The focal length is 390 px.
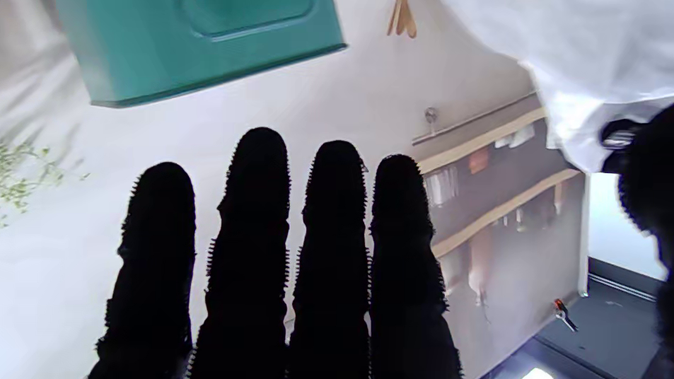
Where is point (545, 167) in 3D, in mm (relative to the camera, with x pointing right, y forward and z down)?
(547, 1034, -57)

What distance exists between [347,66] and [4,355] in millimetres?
689

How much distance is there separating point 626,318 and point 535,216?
1.848m

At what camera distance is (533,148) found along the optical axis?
3.256 ft

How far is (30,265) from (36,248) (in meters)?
0.026

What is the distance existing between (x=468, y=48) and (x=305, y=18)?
0.661 m

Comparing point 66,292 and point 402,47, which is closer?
point 66,292

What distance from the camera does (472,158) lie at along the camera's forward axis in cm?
87.5

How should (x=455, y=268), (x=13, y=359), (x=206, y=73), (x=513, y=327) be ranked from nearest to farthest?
(x=206, y=73) → (x=13, y=359) → (x=455, y=268) → (x=513, y=327)

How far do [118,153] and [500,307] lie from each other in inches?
38.66

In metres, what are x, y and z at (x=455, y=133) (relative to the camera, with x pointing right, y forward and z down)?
(0.248, 0.827, -0.119)

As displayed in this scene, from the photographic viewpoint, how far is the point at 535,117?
95.4cm

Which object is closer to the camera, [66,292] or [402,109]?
[66,292]

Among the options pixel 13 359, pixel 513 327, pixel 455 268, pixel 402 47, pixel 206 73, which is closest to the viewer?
pixel 206 73

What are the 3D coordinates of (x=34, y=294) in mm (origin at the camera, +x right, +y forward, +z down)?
(-432, 529, 150)

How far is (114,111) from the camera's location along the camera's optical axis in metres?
0.531

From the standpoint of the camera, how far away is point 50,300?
54.1 cm

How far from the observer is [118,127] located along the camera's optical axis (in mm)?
539

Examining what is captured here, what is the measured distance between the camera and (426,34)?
75.1 centimetres

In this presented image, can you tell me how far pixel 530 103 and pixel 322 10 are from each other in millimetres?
842

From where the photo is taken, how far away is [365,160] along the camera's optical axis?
0.728 meters

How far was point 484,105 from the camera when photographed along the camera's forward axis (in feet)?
2.814

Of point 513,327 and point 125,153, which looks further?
point 513,327
